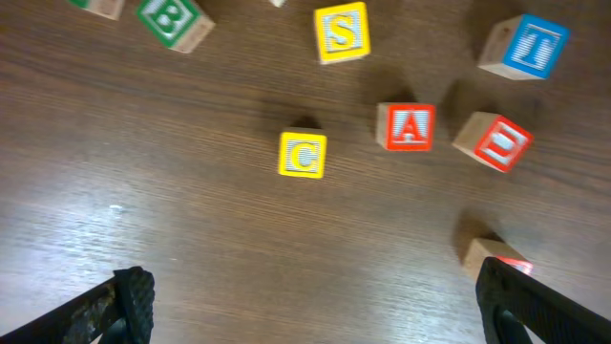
Q: Suppose the camera faces due south. Is the cube at [527, 39] on the west or east side of the small block at [302, 141]?
A: west
Q: If a printed copy of the photo were rotated by 180 degrees twice, where would the cube at [527, 39] be, left or right?
A: right
